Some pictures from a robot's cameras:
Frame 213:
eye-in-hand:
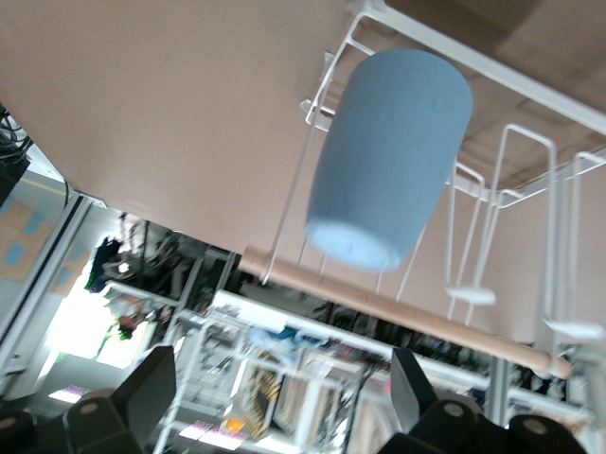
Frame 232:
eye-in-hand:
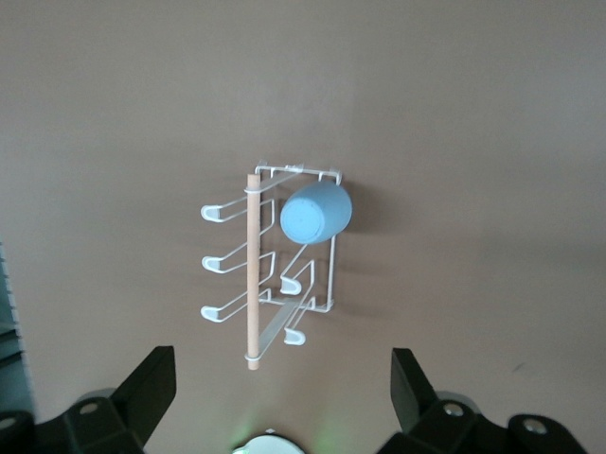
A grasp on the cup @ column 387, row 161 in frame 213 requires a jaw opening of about 67 millimeters.
